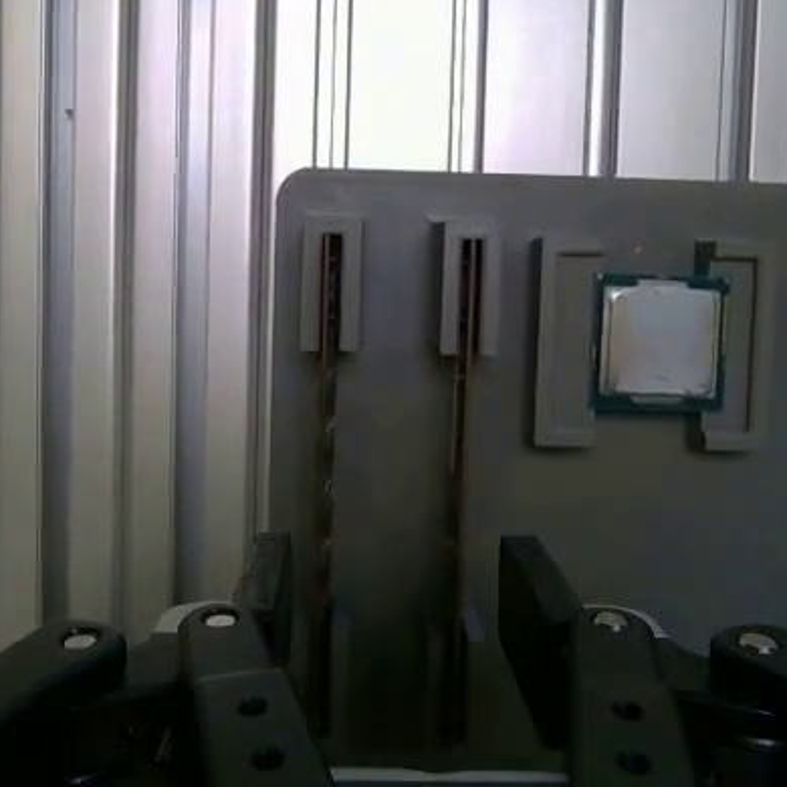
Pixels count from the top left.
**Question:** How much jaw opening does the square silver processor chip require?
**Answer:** 0.033 metres.

